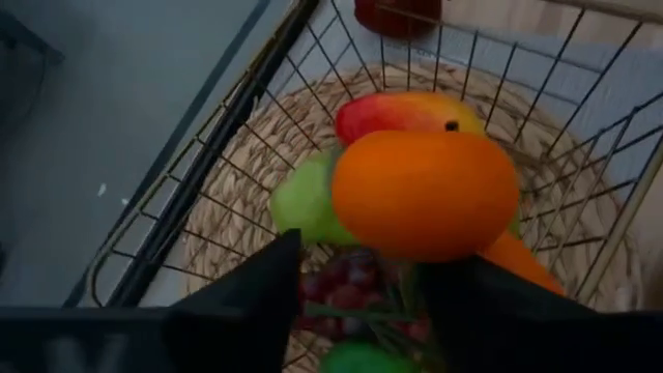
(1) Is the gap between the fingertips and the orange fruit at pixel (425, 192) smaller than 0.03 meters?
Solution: No.
